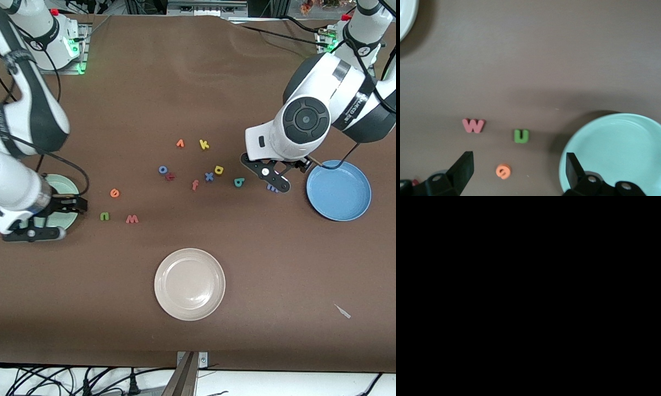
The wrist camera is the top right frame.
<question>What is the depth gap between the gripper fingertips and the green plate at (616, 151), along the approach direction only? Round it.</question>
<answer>4 in</answer>
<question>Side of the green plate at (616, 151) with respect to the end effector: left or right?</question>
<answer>right</answer>
